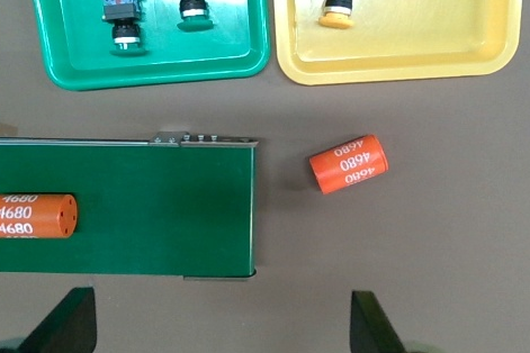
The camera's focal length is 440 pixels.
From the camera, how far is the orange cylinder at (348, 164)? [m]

0.490 meters from the camera.

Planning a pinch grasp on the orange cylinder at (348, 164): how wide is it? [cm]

I'd put it at 4.6 centimeters.

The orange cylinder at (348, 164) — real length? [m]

It comes to about 0.083 meters.

